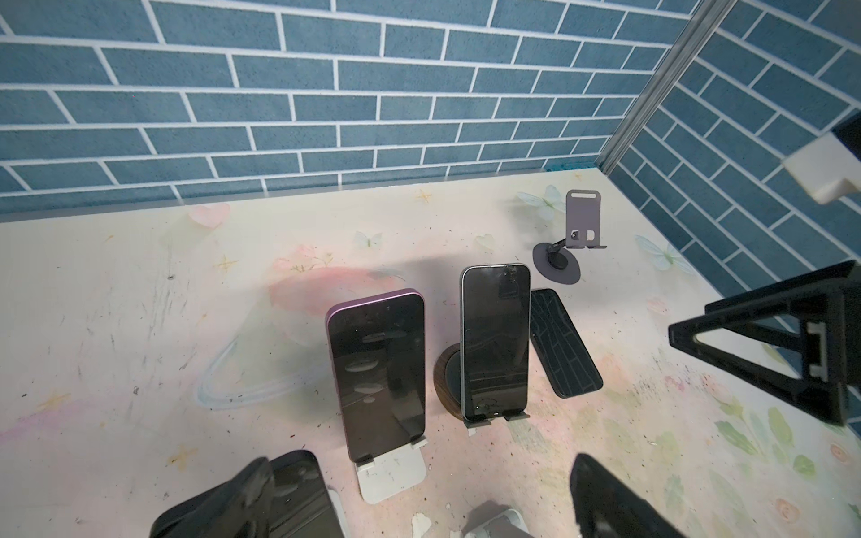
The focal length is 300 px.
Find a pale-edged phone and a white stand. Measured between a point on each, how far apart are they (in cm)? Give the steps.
Pale-edged phone: pixel (494, 286), depth ≈ 28.3 cm
White stand: pixel (396, 469), depth ≈ 29.7 cm
Offset across the image ≈ 19.2 cm
Depth offset = 29.7 − 28.3 = 1.4 cm
Straight-line distance = √(offset across the image² + depth offset²) = √(19.2² + 1.4²) = 19.3 cm
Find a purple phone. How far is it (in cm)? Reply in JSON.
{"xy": [375, 327], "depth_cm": 21.1}
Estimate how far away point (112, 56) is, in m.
0.33
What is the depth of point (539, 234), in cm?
53.4
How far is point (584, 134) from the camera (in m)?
0.64
